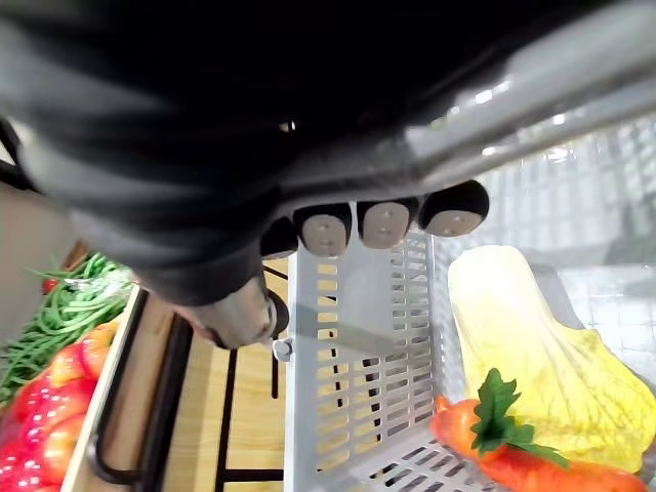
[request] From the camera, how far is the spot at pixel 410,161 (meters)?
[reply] About 0.062m
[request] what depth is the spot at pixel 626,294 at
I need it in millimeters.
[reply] About 219mm
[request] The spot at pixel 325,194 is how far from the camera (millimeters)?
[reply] About 72mm
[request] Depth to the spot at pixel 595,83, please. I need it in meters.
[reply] About 0.044m
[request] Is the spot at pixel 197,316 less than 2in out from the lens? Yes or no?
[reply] No
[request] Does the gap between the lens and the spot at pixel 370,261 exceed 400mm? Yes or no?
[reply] No
